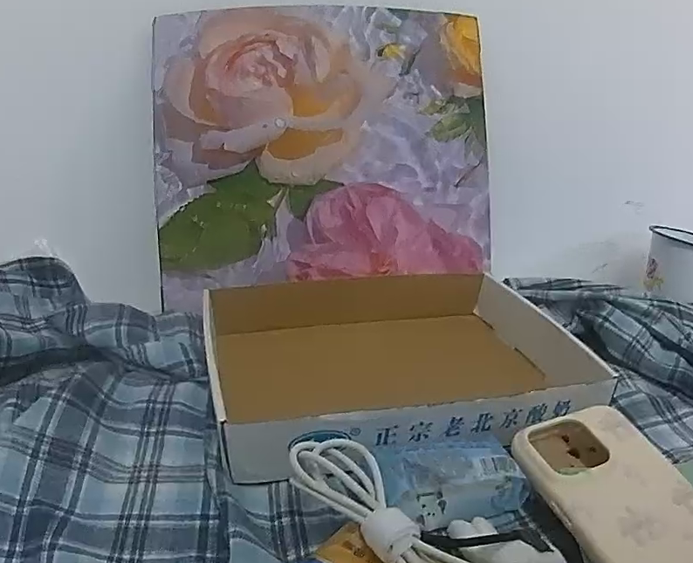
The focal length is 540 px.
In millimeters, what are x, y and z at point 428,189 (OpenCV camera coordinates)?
(72, -84, 475)

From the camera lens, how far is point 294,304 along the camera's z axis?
0.421 metres

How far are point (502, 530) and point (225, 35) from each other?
1.441 feet

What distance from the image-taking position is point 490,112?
528 millimetres

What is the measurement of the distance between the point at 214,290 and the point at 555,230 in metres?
0.391

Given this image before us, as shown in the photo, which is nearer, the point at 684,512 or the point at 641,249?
the point at 684,512

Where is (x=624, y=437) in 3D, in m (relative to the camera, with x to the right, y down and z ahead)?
(0.145, 0.073, 0.242)

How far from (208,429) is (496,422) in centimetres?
16.5

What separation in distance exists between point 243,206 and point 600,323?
31.3 cm

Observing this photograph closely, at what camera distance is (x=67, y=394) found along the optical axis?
28.6cm

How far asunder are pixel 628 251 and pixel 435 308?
13.02 inches

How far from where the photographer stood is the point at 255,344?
0.397 m

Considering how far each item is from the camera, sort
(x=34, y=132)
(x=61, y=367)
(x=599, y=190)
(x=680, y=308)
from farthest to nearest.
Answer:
(x=599, y=190) > (x=680, y=308) > (x=34, y=132) > (x=61, y=367)

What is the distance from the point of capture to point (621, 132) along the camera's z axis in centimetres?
56.7

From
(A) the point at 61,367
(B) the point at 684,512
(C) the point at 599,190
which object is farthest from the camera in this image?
(C) the point at 599,190

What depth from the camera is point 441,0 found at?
485 mm

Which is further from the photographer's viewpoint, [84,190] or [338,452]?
[84,190]

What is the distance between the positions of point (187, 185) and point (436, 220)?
218 mm

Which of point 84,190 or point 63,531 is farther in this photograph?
point 84,190

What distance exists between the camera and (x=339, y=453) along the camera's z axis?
0.223 m

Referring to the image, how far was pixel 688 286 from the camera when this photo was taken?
1.618 feet

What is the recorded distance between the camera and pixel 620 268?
621 mm

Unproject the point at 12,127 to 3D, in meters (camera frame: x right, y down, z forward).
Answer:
(-0.309, -0.167, 0.429)
